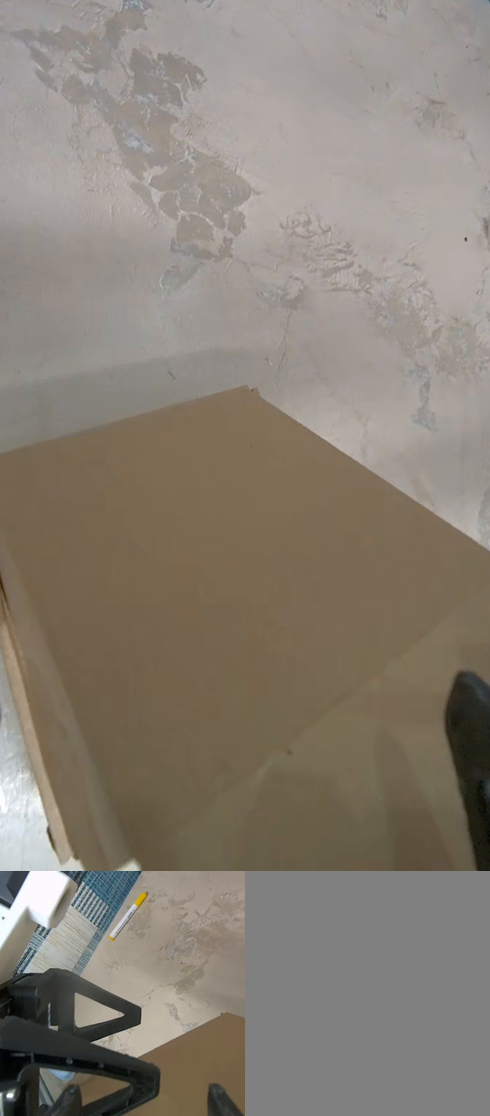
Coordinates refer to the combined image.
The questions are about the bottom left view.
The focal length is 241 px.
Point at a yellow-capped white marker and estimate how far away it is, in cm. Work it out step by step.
Pixel: (128, 915)
Edge pixels: (109, 939), (145, 892)
Size in pixels = sqrt((145 - 109)**2 + (939 - 892)**2) = 59 px
Physical size ~ 14.2 cm
Depth = focal length * physical size / size in pixels = 241 * 14.2 / 59 = 58.0 cm
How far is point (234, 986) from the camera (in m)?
0.352
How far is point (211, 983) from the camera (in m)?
0.379
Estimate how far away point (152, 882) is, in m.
0.624
